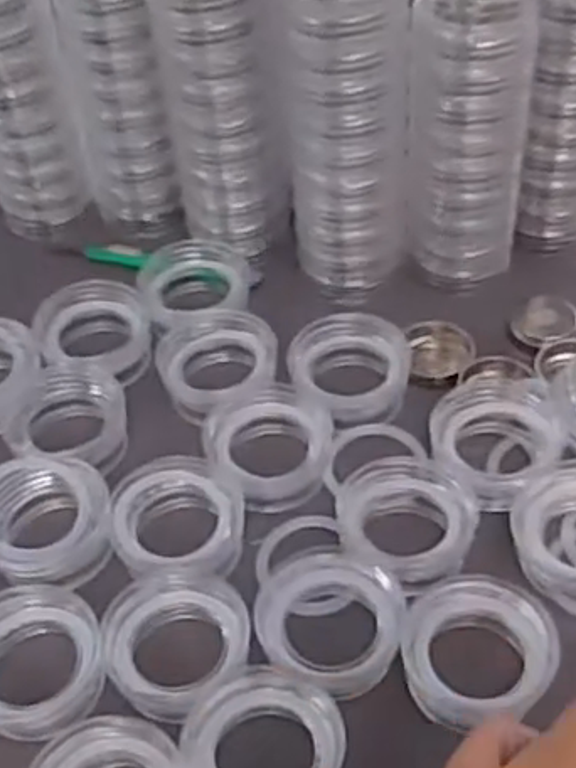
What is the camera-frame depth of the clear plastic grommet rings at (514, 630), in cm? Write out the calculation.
Edge pixels: (400, 655), (561, 655)
Physical size parallel to the image plane ≈ 7.2 cm
Size in pixels = 561 − 400 = 161 px
Focal length ≈ 990 px
Depth = focal length × physical size ÷ size in pixels = 990 × 7.2 ÷ 161 = 44.3 cm
